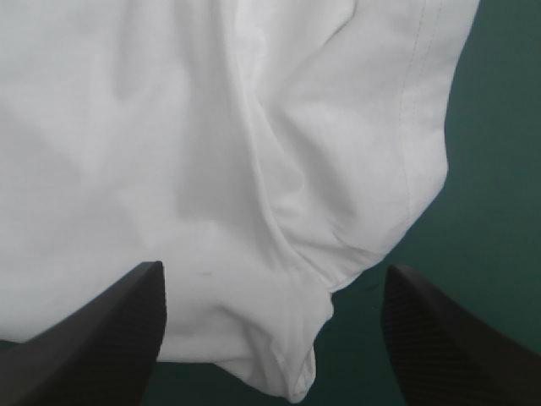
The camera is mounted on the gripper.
If the gripper swept sideways toward the stitched sleeve hem at x=423, y=170, which of its sides, right or left, would the gripper reach first, as seen from the camera?
left

From the wrist camera's view, on which side of the gripper, right or left, could another object sit without sharing the stitched sleeve hem at x=423, y=170's side?
left

